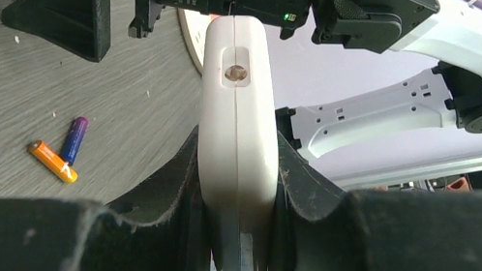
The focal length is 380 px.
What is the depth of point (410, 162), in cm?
83.9
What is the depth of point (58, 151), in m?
0.290
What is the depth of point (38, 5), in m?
0.249
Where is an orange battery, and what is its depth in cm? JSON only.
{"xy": [40, 150], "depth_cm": 26.3}
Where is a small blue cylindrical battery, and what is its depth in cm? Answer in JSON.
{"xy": [75, 137], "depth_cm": 30.0}
